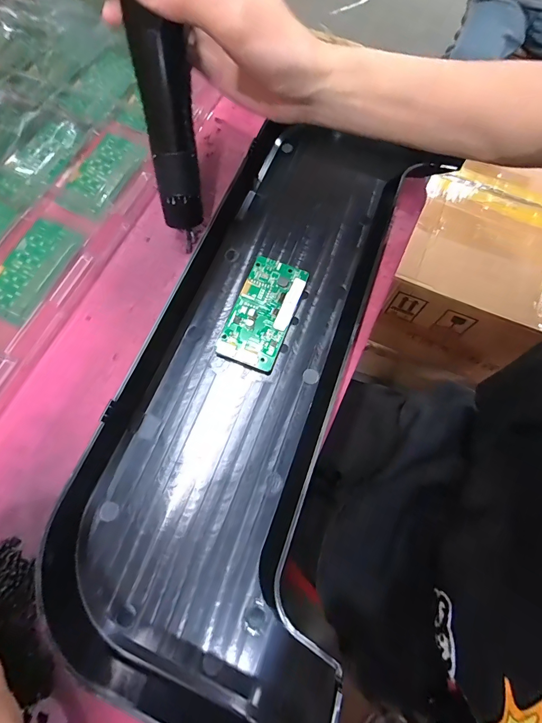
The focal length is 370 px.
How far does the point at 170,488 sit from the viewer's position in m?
0.275

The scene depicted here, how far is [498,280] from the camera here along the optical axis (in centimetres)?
61.2

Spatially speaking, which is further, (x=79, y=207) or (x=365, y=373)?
(x=365, y=373)

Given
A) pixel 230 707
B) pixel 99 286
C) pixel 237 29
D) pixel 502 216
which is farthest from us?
pixel 502 216

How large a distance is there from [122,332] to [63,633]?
19.2 centimetres

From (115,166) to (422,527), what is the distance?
487 millimetres

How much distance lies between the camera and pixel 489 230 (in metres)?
0.643

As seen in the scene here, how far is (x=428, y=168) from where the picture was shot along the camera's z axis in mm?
338

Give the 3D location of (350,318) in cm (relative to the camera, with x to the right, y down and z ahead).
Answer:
(6.8, -4.0, 31.1)

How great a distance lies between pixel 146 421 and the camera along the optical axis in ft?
0.935

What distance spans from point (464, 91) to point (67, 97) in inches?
15.25

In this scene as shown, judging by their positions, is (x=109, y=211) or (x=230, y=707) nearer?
(x=230, y=707)

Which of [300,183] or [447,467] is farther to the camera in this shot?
[447,467]

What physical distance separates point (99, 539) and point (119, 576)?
2.6 cm

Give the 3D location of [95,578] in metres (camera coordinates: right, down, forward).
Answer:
(-0.112, 0.135, 0.255)

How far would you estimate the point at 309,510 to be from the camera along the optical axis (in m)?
0.464

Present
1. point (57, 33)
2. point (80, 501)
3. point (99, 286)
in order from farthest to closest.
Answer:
point (57, 33) → point (99, 286) → point (80, 501)

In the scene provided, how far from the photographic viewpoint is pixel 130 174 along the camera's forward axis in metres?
0.337

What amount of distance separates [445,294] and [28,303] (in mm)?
570

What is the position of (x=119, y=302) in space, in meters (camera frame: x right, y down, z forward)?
(-0.131, -0.055, 0.313)

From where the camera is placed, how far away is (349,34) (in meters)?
1.705

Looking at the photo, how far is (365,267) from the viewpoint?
0.324 m

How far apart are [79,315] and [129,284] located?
0.156ft
